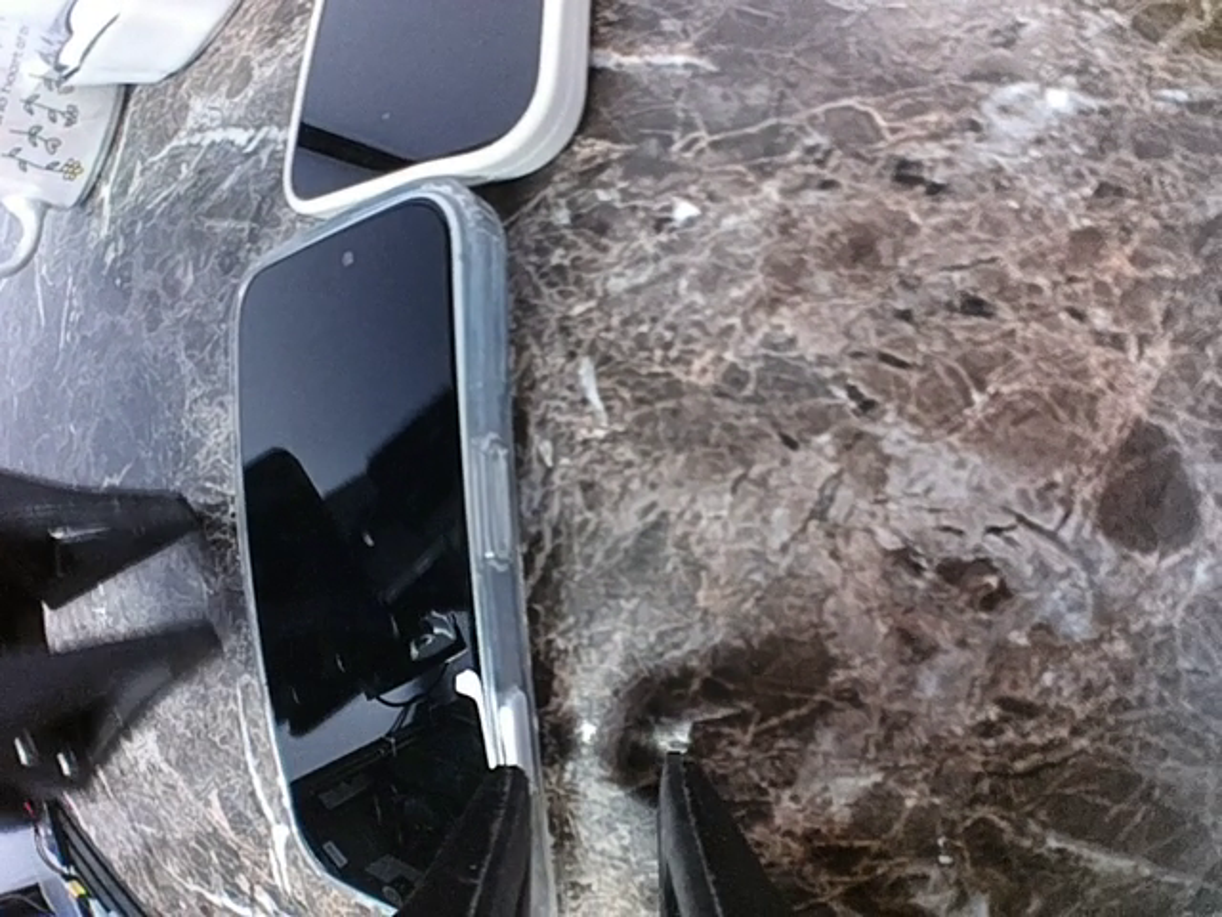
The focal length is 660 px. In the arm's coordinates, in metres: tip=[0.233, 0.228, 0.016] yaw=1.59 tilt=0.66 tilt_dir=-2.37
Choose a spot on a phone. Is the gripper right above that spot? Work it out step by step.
Phone: at (375, 434)
Spot straight below the gripper: (620, 771)
Offset right in the image ≈ -0.040 m
Offset up in the image ≈ 0.056 m
Image right, in the arm's axes = (cos(yaw), sin(yaw)) = (cos(1.59), sin(1.59)) = (-0.019, 1.000)
Image up, in the arm's axes = (-sin(yaw), cos(yaw)) = (-1.000, -0.019)
Move = offset right * image right + offset up * image up = -0.040 * (-0.019, 1.000) + 0.056 * (-1.000, -0.019) = (-0.055, -0.041) m
New position = tip + move = (0.233, 0.228) + (-0.055, -0.041) = (0.178, 0.187) m
Distance to move = sqrt((-0.055)^2 + (-0.041)^2) = 0.069 m
Lined up (within 0.02 m)? 0.069 >= 0.02, so no
